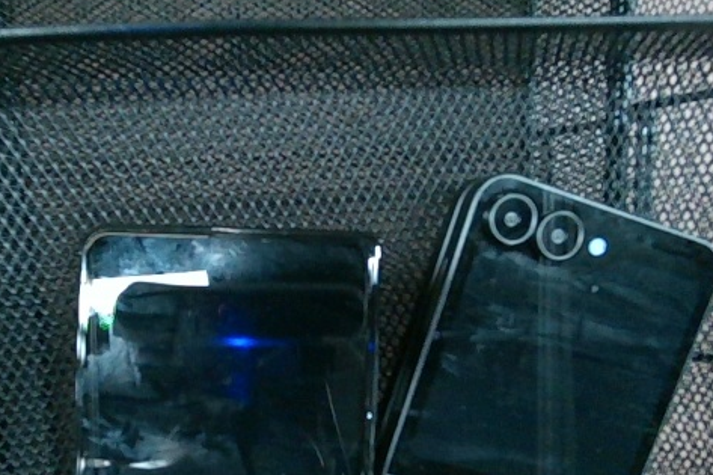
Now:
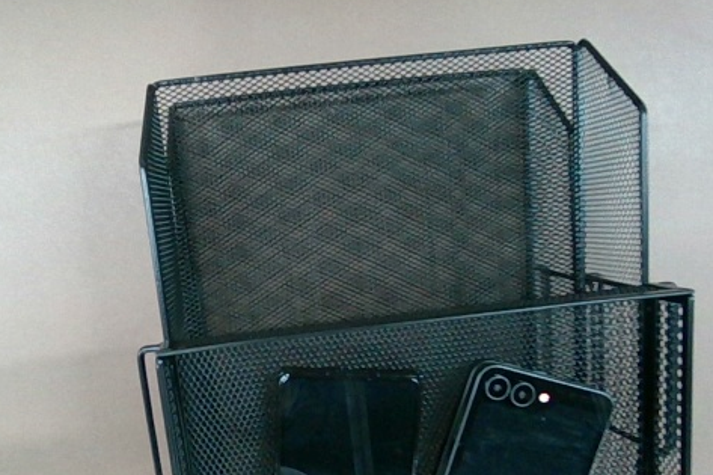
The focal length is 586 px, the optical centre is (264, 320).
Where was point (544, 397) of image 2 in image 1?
[598, 245]
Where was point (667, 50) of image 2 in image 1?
out of view
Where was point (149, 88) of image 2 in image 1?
out of view
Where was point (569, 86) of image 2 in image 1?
out of view
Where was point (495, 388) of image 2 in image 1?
[507, 220]
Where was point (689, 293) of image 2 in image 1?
out of view
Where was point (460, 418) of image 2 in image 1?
[437, 283]
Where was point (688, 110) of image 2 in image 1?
out of view
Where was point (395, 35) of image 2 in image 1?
out of view
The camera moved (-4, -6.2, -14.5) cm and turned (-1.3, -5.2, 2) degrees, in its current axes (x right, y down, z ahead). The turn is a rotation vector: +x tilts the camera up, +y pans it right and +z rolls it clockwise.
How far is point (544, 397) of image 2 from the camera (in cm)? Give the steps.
Same point in image 1: (598, 245)
Lens distortion: small
With the camera's turn undone = (598, 245) rotated by (1.3, 5.2, -2) degrees = (671, 213)
Parallax in y = 213 - 397 = -184 px
Pixels from centre = 213 - 320 = -107 px
Depth = (focal length * move down - pixels from centre * move ahead) / parallax = (586 * (-6.2) - (-107) * (-14.5)) / (-184) = (-3633.2 - 1551.5) / (-184) = -5184.7 / (-184) = 28.2 cm
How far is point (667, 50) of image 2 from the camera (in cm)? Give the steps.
Same point in image 1: out of view, so can't triangulate
Estimated depth: about 39.2 cm
